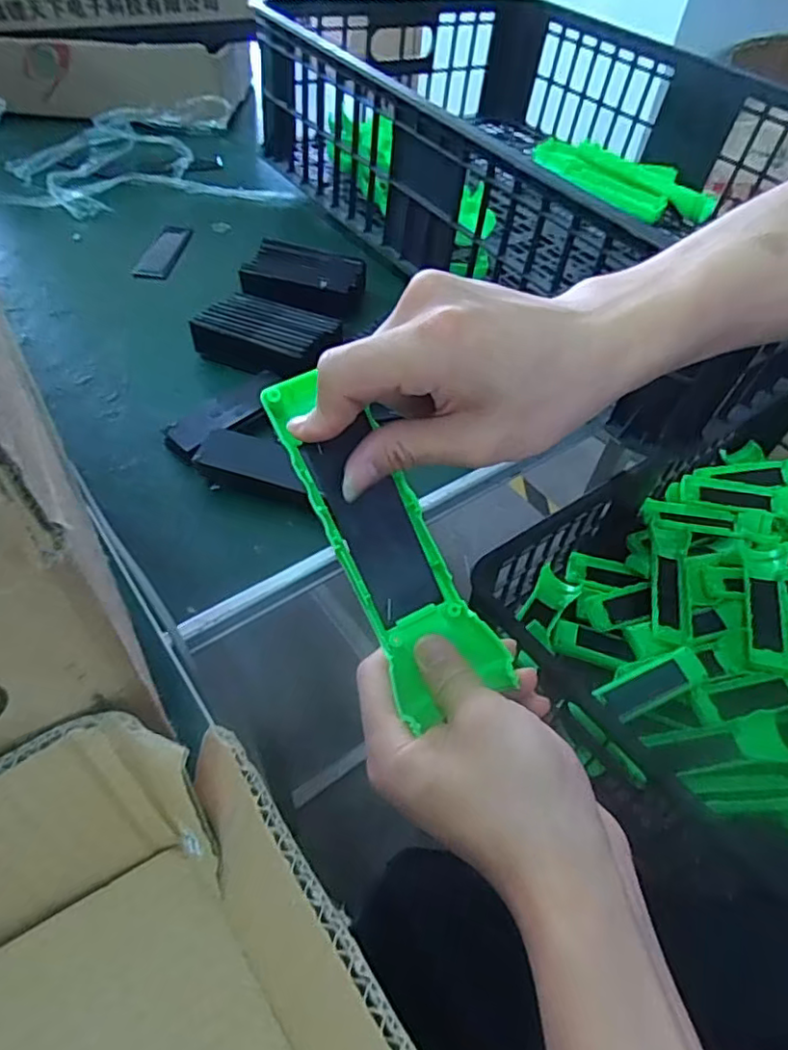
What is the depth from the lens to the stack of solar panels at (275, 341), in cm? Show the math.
Edges: (192, 318), (322, 353)
Actual size across the view ~ 10.1 cm
Size in the image = sqrt((322 - 192)**2 + (353 - 318)**2) = 135 px
Focal length ~ 600 px
Depth = focal length * actual size / size in the image = 600 * 10.1 / 135 = 44.9 cm
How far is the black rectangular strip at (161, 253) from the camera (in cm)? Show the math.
Edges: (181, 227), (146, 280)
Actual size across the view ~ 5.9 cm
Size in the image = sqrt((181 - 146)**2 + (280 - 227)**2) = 64 px
Depth = focal length * actual size / size in the image = 600 * 5.9 / 64 = 55.3 cm
